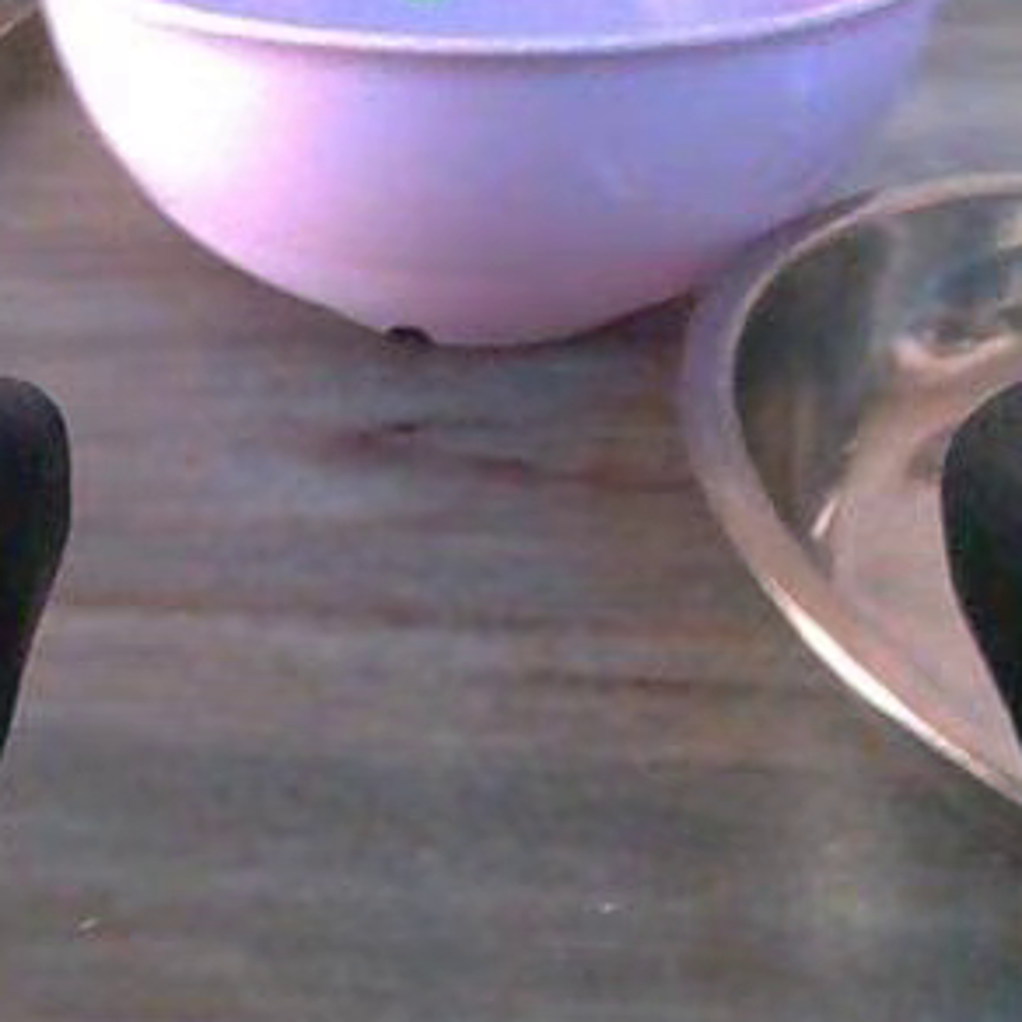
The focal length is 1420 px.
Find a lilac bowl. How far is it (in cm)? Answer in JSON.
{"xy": [474, 68], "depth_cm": 16.1}
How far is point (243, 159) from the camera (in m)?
0.18
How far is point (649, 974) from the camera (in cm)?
12.9
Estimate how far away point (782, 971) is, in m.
0.13
